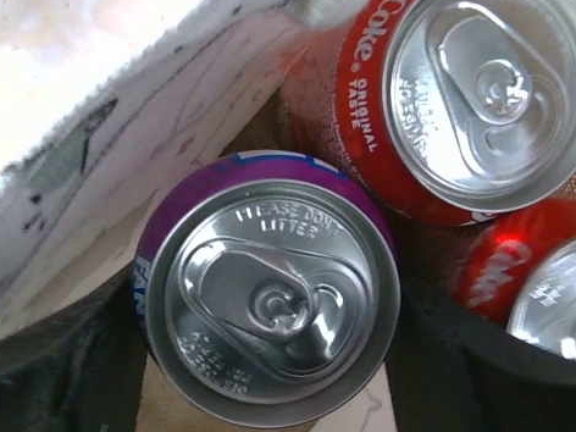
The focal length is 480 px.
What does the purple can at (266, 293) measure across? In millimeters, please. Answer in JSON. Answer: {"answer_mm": 57}
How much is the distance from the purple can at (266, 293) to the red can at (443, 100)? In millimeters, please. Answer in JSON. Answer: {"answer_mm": 56}
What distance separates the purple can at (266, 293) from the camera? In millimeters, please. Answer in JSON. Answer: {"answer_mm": 100}
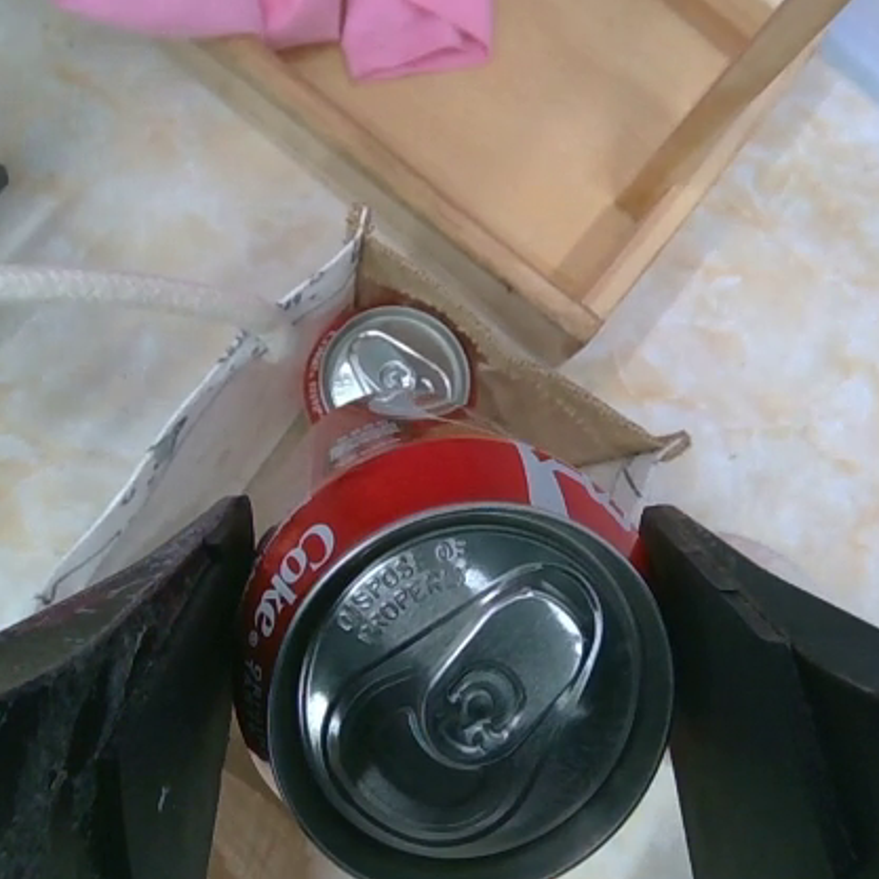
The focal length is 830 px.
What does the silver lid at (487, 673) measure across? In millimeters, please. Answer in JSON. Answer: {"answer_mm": 50}
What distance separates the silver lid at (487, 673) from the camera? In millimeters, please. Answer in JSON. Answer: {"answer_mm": 106}
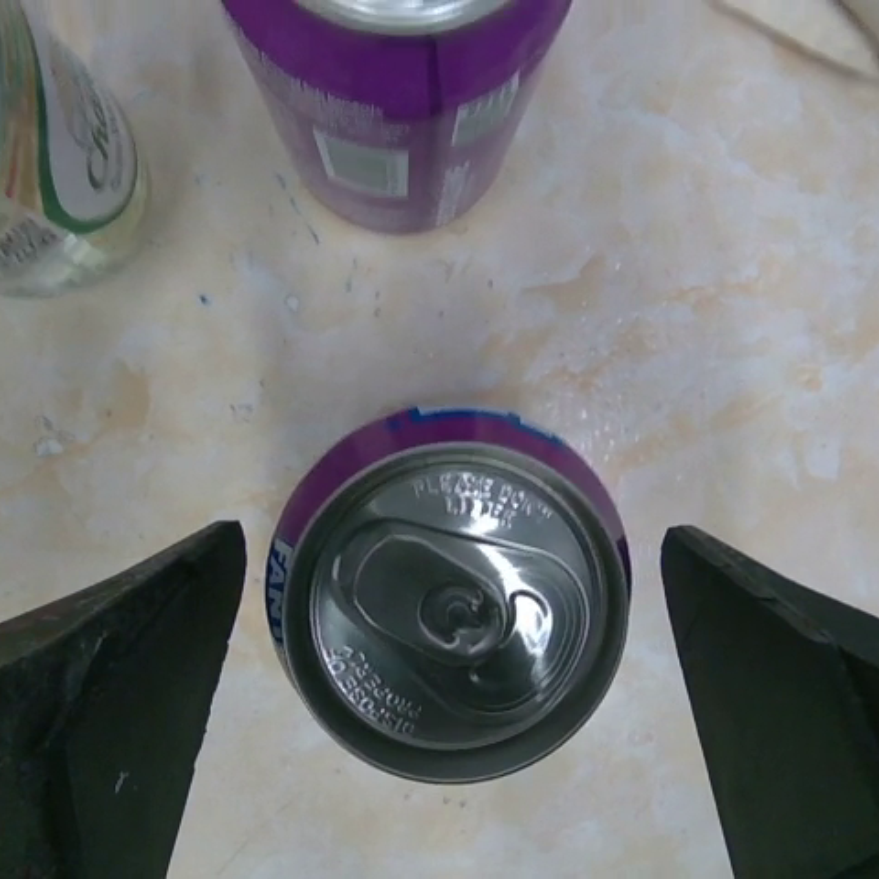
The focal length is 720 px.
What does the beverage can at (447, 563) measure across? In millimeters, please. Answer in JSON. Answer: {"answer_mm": 58}
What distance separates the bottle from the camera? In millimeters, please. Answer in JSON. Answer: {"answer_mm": 134}
